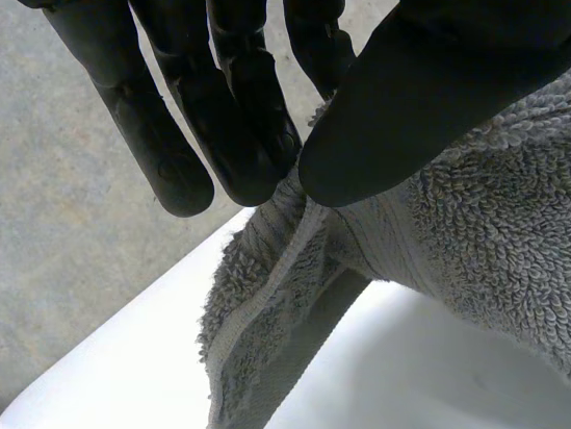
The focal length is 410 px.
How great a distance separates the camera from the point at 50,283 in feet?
1.935

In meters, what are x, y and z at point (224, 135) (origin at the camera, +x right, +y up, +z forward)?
(-0.019, 0.024, 0.125)

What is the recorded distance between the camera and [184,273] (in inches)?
23.24

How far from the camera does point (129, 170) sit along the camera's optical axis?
0.607 m

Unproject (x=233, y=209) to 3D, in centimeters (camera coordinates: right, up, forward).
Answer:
(-8.5, 0.8, 67.2)

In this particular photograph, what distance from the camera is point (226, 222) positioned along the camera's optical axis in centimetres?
66.9

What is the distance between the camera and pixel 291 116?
68.8 centimetres

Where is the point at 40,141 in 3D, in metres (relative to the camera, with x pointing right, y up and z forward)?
(-0.334, 0.100, 0.559)

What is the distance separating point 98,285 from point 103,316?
4.8 cm

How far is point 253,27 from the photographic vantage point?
13.5cm

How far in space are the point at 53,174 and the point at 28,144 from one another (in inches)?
1.94

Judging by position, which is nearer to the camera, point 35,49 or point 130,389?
point 130,389

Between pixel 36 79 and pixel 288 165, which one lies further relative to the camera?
pixel 36 79

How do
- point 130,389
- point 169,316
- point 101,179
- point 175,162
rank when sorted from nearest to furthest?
point 175,162 → point 130,389 → point 169,316 → point 101,179

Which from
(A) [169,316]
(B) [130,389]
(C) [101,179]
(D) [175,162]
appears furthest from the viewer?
(C) [101,179]

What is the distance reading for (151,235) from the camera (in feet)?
2.072

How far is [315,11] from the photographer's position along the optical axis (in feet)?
0.457

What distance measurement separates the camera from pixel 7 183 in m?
0.553

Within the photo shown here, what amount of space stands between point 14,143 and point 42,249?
0.488 feet

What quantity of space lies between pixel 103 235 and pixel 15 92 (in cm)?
22.2

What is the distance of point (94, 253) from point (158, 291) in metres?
0.113

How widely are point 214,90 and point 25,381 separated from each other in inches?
25.59

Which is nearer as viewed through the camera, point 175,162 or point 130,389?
point 175,162
